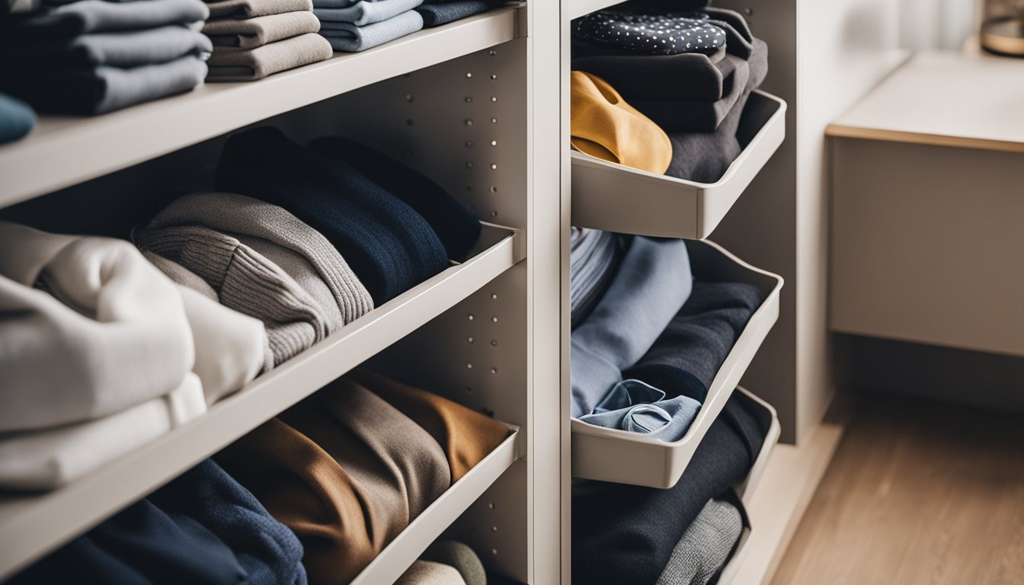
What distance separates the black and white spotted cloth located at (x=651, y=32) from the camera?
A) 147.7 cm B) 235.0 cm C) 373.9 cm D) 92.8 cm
B
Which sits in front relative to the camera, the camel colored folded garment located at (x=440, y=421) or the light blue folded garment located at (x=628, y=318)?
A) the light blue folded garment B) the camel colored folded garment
B
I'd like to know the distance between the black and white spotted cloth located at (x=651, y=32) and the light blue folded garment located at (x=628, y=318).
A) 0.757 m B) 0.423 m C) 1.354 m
B
